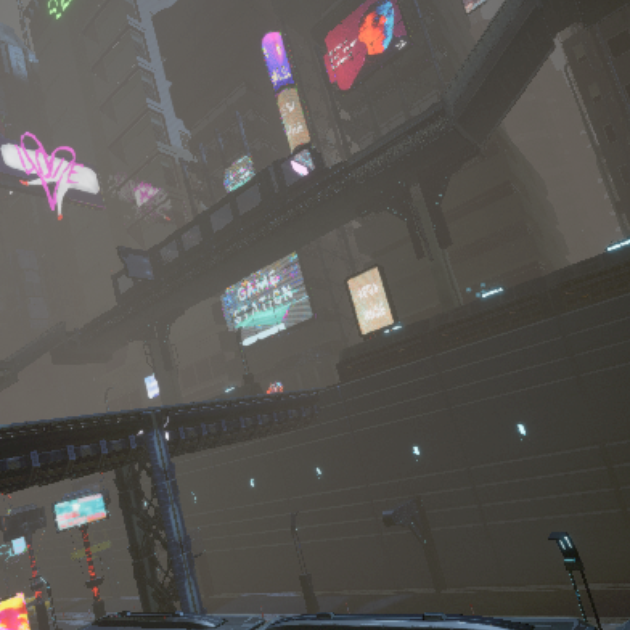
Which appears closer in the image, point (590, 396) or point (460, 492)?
point (590, 396)

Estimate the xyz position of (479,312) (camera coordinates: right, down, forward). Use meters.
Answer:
(8.19, 0.04, 27.09)

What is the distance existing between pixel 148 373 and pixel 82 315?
21.3 meters

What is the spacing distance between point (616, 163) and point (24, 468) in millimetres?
38814

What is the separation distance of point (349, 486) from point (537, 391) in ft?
39.3

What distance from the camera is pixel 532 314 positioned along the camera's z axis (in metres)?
25.9

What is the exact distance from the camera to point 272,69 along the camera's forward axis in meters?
55.0

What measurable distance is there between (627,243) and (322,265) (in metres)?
24.2

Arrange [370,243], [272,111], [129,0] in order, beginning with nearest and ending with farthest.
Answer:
[370,243]
[272,111]
[129,0]

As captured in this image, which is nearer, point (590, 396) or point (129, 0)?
point (590, 396)

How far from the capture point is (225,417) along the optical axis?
24497mm

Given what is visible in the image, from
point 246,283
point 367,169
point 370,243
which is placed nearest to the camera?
point 367,169

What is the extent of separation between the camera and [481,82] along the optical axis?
28458 millimetres

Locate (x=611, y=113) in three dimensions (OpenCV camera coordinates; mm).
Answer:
(17838, -12007, 34826)

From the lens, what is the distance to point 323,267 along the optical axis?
148 ft

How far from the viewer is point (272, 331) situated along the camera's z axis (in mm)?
46807

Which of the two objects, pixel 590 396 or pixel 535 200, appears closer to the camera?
pixel 590 396

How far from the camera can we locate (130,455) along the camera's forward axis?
64.1 feet

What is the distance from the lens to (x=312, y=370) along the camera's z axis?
44479 millimetres

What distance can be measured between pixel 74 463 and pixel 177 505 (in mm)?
4666

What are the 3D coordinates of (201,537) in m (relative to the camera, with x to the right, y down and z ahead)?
(-8.50, 16.64, 36.12)

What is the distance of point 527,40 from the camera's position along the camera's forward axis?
28815mm

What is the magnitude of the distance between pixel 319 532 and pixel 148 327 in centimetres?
2509
